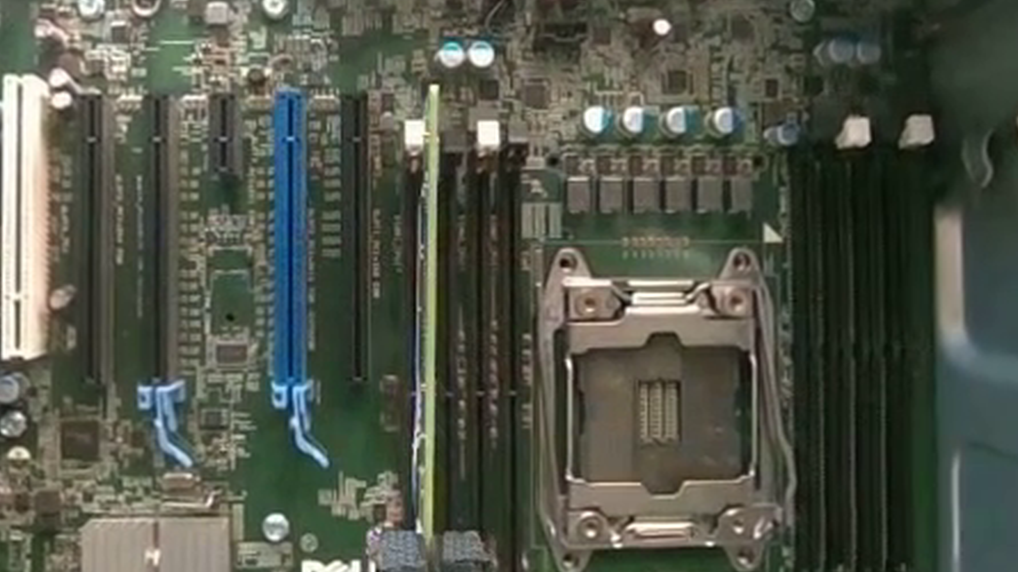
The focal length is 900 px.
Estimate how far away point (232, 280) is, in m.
0.285
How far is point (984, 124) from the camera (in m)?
0.268
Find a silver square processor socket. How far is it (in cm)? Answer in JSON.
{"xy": [653, 408], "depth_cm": 28.4}
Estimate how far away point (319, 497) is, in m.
0.283
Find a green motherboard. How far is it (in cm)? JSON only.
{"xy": [339, 12], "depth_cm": 28.8}
